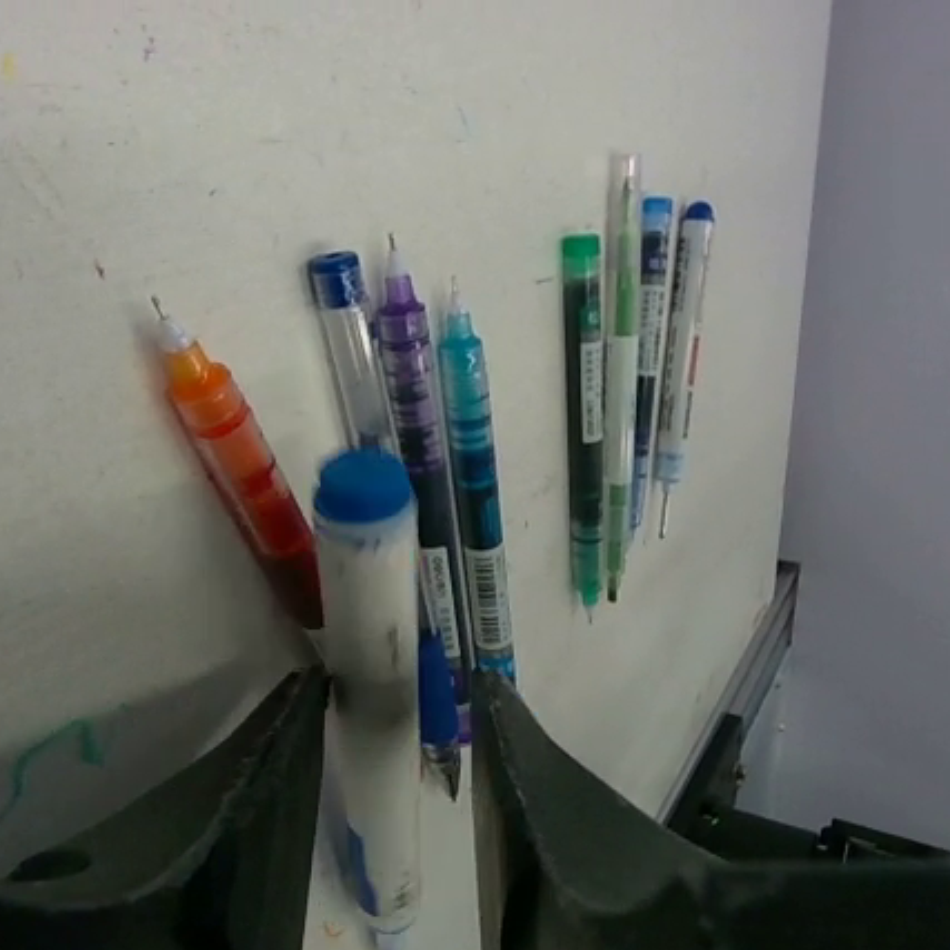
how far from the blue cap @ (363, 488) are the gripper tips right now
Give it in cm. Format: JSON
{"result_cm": 3.9}

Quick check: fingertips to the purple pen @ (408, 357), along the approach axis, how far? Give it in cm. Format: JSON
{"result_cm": 6.0}

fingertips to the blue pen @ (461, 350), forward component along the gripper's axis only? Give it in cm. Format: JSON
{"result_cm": 7.6}

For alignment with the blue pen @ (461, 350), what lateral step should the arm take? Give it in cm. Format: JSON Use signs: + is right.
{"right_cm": 0.9}

